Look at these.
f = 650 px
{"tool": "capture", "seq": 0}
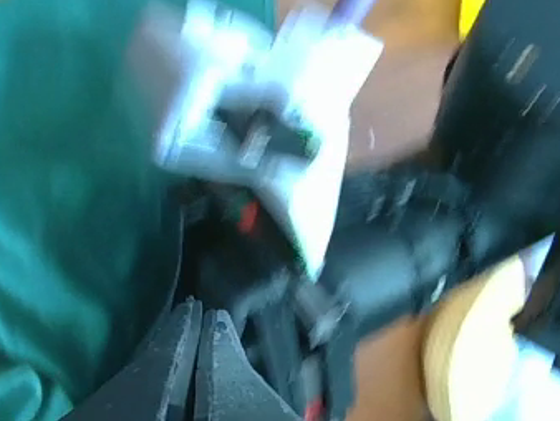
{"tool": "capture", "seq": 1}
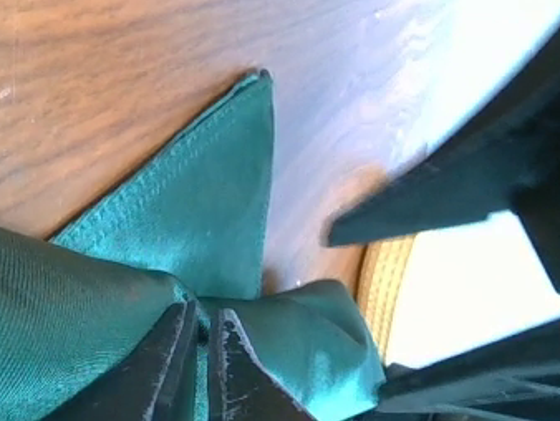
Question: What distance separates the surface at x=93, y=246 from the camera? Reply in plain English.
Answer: Depth: 13.5 centimetres.

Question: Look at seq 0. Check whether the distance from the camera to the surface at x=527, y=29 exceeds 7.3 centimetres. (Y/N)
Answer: Y.

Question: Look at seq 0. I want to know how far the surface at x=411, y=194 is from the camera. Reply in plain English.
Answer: Around 23.0 centimetres.

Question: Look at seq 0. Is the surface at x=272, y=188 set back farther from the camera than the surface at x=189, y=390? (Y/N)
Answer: Y.

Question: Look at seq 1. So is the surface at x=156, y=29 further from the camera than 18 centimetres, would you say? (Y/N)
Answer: N.

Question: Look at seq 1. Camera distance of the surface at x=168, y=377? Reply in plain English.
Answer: Depth: 9.9 centimetres.

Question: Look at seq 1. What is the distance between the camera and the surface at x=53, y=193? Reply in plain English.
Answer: 12.0 centimetres, roughly.

